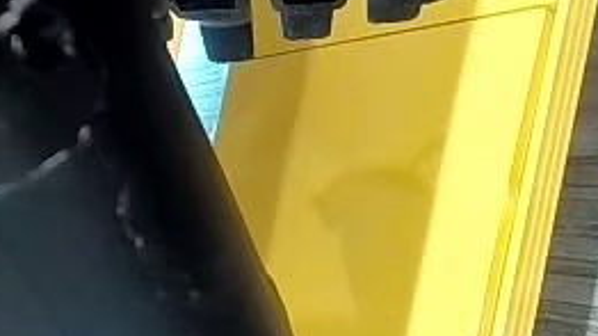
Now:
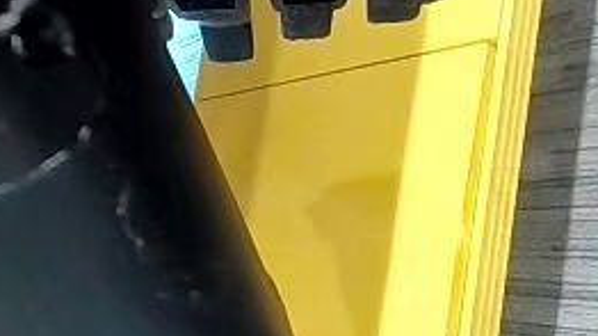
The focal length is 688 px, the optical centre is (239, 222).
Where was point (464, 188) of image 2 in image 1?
[510, 159]
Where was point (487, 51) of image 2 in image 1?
[544, 16]
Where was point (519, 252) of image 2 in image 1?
[559, 230]
